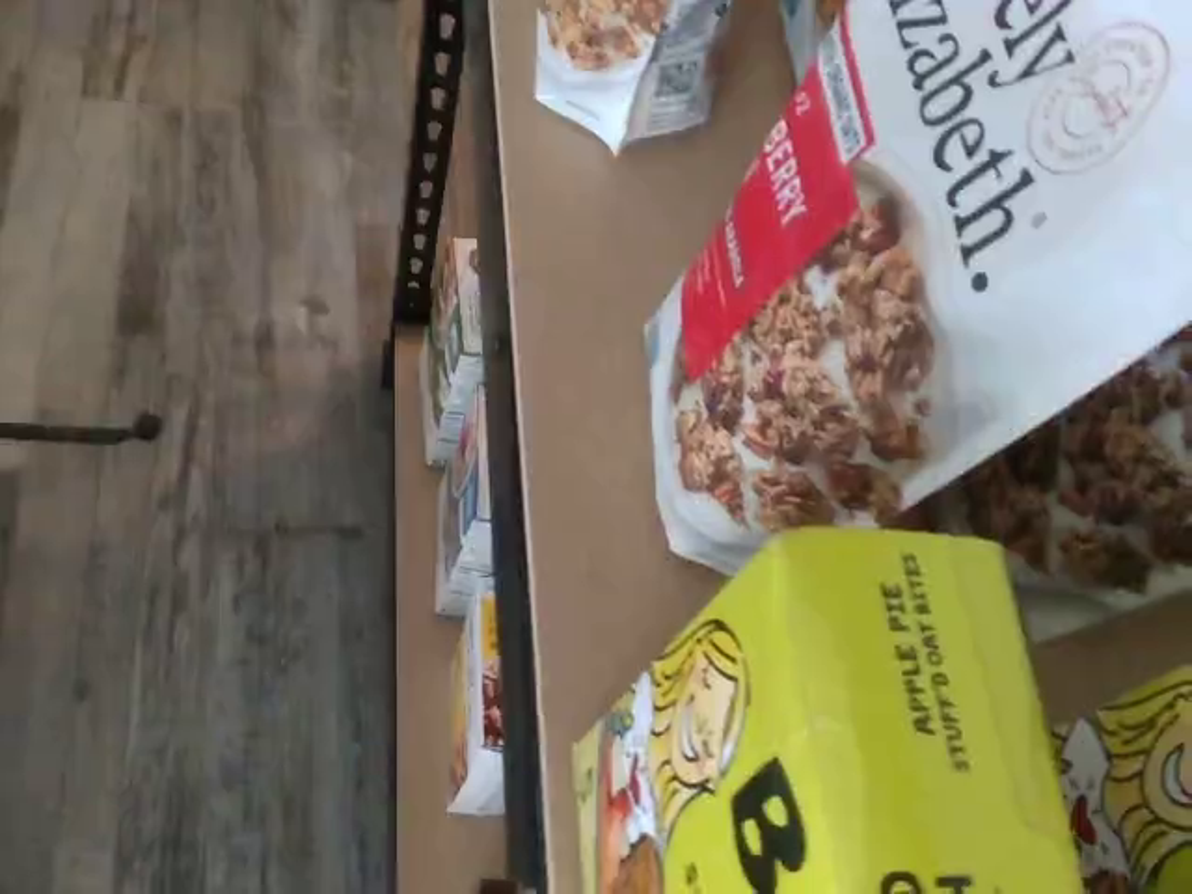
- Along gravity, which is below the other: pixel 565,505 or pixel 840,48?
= pixel 565,505
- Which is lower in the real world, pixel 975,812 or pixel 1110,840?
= pixel 1110,840
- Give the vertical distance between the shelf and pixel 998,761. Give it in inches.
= 6.0
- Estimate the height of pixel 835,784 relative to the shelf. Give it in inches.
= 6.0
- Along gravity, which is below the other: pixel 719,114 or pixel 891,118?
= pixel 719,114
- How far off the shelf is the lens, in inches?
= 13.0
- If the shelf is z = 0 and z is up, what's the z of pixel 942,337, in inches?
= 5.3
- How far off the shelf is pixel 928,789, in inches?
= 6.0
